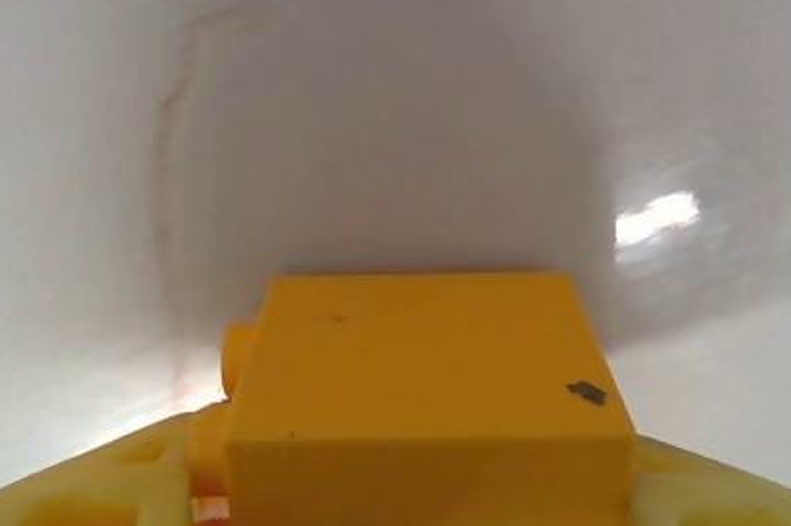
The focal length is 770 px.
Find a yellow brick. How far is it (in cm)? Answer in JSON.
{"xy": [428, 434], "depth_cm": 6.9}
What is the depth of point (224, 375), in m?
0.089
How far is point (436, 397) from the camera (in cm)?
7.4
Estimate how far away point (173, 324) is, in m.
0.103
